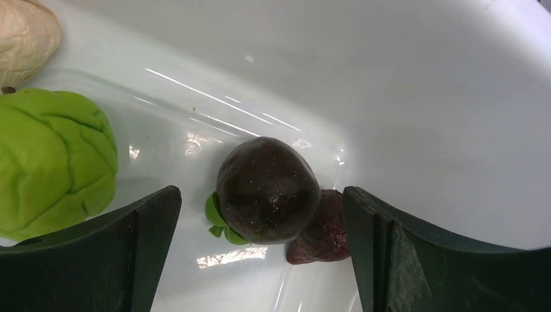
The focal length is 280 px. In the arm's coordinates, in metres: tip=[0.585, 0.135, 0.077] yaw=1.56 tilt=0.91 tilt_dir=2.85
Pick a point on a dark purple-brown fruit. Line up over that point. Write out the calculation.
Dark purple-brown fruit: at (266, 189)
Spot straight below the gripper: (260, 191)
Gap right in the picture ≈ 0.003 m
Gap up in the picture ≈ 0.001 m
Picture right, in the arm's axes = (cos(yaw), sin(yaw)) = (cos(1.56), sin(1.56)) = (0.011, 1.000)
Picture up, in the arm's axes = (-sin(yaw), cos(yaw)) = (-1.000, 0.011)
Move = gap right × picture right + gap up × picture up = 0.003 × (0.011, 1.000) + 0.001 × (-1.000, 0.011) = (-0.001, 0.003) m
Target = tip + move = (0.585, 0.135) + (-0.001, 0.003) = (0.584, 0.138) m
Distance to move = √((-0.001)² + 0.003²) = 0.003 m
Already lined up (within 0.02 m)? 0.003 < 0.02, so yes
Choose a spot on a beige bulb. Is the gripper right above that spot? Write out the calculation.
Beige bulb: at (22, 36)
Spot straight below the gripper: (260, 191)
Gap right in the picture ≈ -0.107 m
Gap up in the picture ≈ 0.073 m
Picture right, in the arm's axes = (cos(yaw), sin(yaw)) = (cos(1.56), sin(1.56)) = (0.011, 1.000)
Picture up, in the arm's axes = (-sin(yaw), cos(yaw)) = (-1.000, 0.011)
Move = gap right × picture right + gap up × picture up = -0.107 × (0.011, 1.000) + 0.073 × (-1.000, 0.011) = (-0.074, -0.106) m
Target = tip + move = (0.585, 0.135) + (-0.074, -0.106) = (0.511, 0.029) m
Distance to move = √((-0.074)² + (-0.106)²) = 0.129 m
Lined up (within 0.02 m)? 0.129 ≥ 0.02, so no
